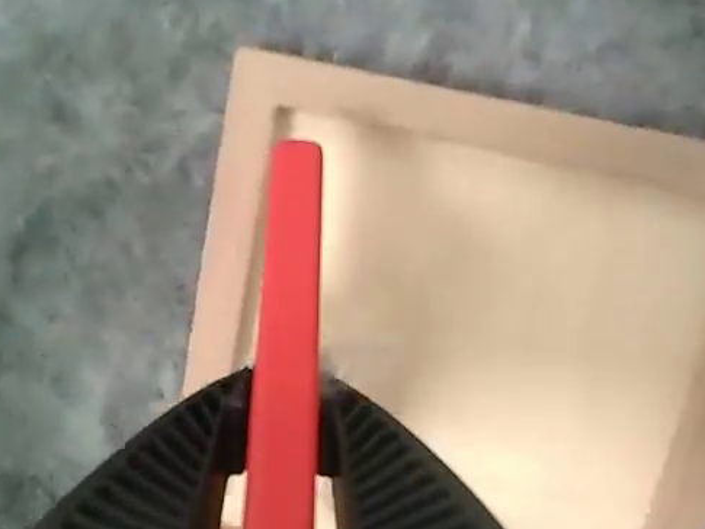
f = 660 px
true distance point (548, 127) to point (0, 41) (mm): 124
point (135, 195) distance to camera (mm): 154
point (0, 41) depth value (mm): 149
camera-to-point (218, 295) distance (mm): 151
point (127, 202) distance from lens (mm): 154
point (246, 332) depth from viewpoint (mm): 156
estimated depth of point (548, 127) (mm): 141
